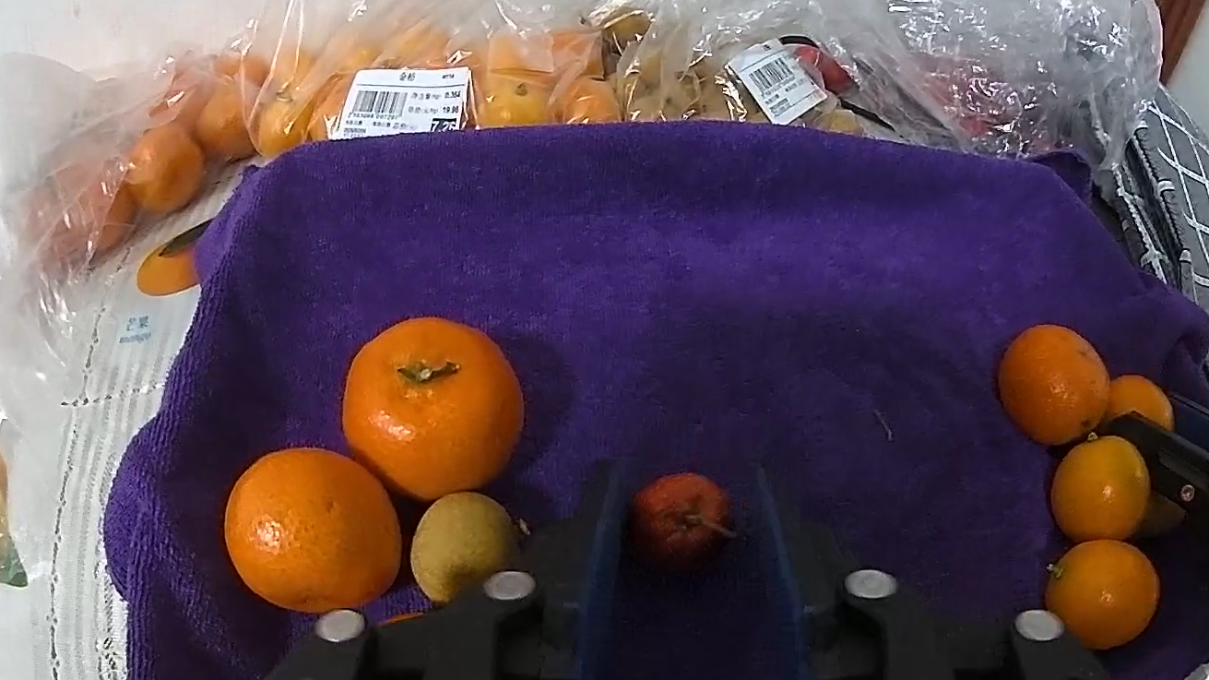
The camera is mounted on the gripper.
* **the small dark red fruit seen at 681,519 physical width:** 2 cm
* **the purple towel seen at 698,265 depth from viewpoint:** 19 cm
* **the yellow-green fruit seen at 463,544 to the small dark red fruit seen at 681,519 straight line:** 5 cm
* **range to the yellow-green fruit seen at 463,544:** 10 cm
